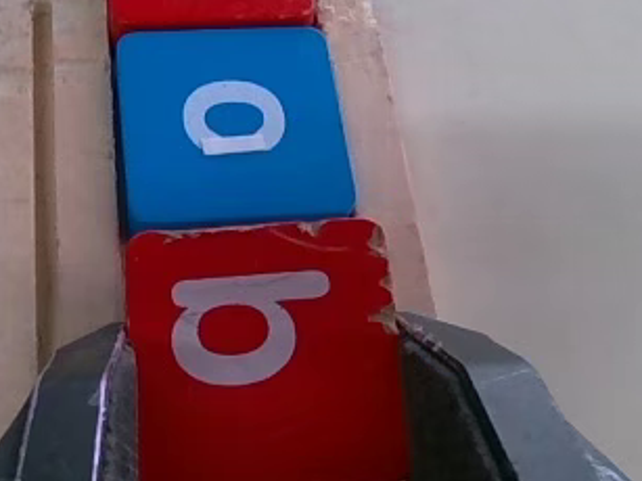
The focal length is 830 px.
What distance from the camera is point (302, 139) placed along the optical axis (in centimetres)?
11.8

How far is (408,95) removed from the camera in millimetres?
136

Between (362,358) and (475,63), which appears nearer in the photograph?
(362,358)

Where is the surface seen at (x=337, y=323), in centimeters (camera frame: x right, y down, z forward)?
(0.2, 1.0, 9.6)

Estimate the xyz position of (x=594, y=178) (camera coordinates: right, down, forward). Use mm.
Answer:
(42, -9, 136)

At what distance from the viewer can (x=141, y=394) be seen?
3.54 inches

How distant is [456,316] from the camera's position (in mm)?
122

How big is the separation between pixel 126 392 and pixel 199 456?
0.036 feet

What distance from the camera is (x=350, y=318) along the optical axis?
0.10 m

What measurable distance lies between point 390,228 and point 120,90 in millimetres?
43

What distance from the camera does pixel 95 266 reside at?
0.11 m

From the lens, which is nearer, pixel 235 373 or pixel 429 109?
pixel 235 373

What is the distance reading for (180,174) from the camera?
11.3cm

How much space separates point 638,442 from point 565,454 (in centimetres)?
5.3

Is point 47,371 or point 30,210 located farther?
point 30,210

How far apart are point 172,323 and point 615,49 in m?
0.09

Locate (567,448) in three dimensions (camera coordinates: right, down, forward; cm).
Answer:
(2.0, 1.7, 7.1)

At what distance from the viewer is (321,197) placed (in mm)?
115

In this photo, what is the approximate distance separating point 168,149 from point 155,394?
3.8 cm

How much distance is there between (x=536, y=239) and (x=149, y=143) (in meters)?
0.06

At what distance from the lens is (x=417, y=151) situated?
0.432 feet
